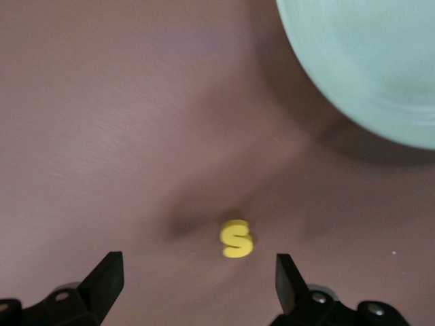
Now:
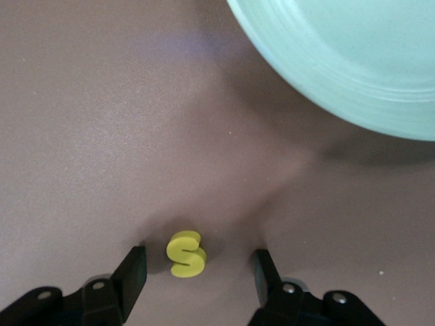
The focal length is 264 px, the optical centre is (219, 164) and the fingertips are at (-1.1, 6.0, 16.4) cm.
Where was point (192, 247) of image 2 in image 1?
[242, 233]
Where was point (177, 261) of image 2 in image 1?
[228, 245]
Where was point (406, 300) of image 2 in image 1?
[414, 275]
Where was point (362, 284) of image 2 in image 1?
[378, 262]
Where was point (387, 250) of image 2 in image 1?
[399, 234]
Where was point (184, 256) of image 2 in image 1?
[235, 240]
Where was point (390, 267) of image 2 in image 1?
[401, 249]
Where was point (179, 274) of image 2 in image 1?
[230, 255]
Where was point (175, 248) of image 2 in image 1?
[227, 234]
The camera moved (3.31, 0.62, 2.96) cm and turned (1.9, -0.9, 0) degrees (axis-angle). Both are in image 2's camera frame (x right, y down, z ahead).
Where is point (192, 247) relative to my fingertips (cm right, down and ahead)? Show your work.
Match in image 1: (242, 233)
Lens distortion: small
Corrected for the turn = (242, 233) rotated by (-1.9, 0.9, 0) degrees = (246, 243)
Disparity in x = 246 - 192 = 54 px
Pixels from centre = 246 - 219 = 27 px
Depth = (focal length × move right - pixels from centre × move ahead) / disparity = (264 × 3.31 - 27 × 2.96) / 54 = (873.84 - 79.92) / 54 = 793.92 / 54 = 14.7 cm
Right of the camera = (x - centre x) × depth / focal length = (192 - 219) × 14.7 / 264 = -1.5 cm
Down from the camera = (y - centre y) × depth / focal length = (247 - 164) × 14.7 / 264 = 4.6 cm
Offset = (right, down, depth) - fingertips = (-1.5, 4.6, 14.7) - (-1.1, 6.0, 16.4) = (-0.4, -1.4, -1.7) cm
Between the fingers? maybe
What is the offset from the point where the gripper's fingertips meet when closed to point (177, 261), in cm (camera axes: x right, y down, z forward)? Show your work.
Match in image 1: (228, 245)
Lens distortion: small
Corrected for the turn = (228, 245) rotated by (-1.9, 0.9, 0) degrees = (232, 255)
Disparity in x = 232 - 177 = 55 px
Pixels from centre = 232 - 219 = 13 px
Depth = (focal length × move right - pixels from centre × move ahead) / disparity = (264 × 3.31 - 13 × 2.96) / 55 = (873.84 - 38.48) / 55 = 835.36 / 55 = 15.2 cm
Right of the camera = (x - centre x) × depth / focal length = (177 - 219) × 15.2 / 264 = -2.4 cm
Down from the camera = (y - centre y) × depth / focal length = (261 - 164) × 15.2 / 264 = 5.6 cm
Offset = (right, down, depth) - fingertips = (-2.4, 5.6, 15.2) - (-1.1, 6.0, 16.4) = (-1.3, -0.4, -1.2) cm
Between the fingers? yes
